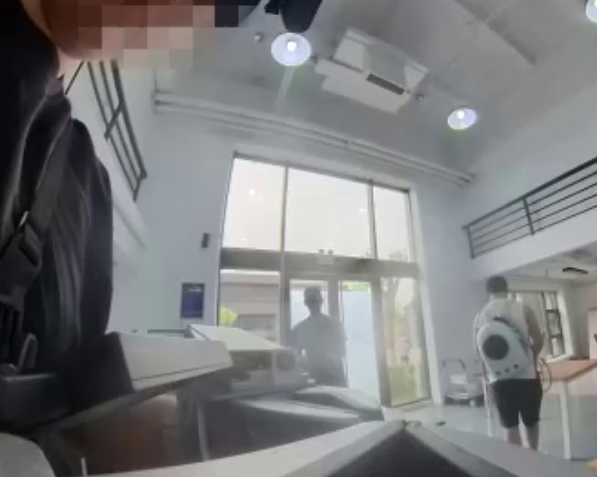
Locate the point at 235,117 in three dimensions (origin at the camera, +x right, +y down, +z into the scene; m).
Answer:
(-1.217, -2.178, 5.187)

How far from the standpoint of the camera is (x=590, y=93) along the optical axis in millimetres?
3009

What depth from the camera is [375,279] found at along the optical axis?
5294mm

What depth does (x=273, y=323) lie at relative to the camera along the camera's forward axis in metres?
4.68

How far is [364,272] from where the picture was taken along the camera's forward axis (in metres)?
5.30

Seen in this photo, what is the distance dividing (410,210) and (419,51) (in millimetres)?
3335

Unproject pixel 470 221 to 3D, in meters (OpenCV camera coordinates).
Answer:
(4.053, -0.540, 5.751)

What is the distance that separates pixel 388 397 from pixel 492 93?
22.393 feet

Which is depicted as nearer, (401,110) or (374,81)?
(374,81)

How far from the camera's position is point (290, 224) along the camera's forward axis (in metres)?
5.32

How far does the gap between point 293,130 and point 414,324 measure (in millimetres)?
4559

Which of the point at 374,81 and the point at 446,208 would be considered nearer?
the point at 374,81

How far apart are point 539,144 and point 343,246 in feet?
15.34

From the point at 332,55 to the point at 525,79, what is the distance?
397.0 cm

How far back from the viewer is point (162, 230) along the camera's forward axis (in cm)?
452.2

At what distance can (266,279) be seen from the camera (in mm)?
4918

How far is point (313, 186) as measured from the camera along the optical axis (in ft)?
18.77

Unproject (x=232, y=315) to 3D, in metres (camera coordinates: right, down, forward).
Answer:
(-1.123, 1.225, 4.611)

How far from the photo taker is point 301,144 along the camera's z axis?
5.58 metres

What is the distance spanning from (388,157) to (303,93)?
7.188 feet
